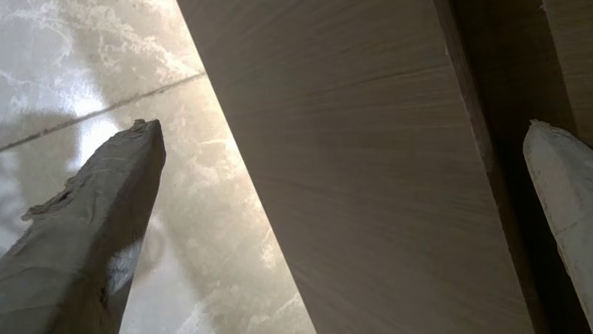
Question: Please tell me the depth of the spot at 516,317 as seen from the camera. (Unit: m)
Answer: From where the picture was taken, the spot at 516,317 is about 0.145 m away.

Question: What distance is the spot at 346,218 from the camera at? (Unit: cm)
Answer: The camera is separated from the spot at 346,218 by 23.0 cm.

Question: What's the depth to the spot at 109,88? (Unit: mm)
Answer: The camera sees the spot at 109,88 at a depth of 521 mm.

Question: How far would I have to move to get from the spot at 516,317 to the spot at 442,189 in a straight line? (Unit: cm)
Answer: The 3D distance between the spot at 516,317 and the spot at 442,189 comes to 4.4 cm.

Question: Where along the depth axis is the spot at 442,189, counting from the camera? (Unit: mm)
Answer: In this image, the depth of the spot at 442,189 is roughly 152 mm.

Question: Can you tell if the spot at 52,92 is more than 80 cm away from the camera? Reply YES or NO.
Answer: NO

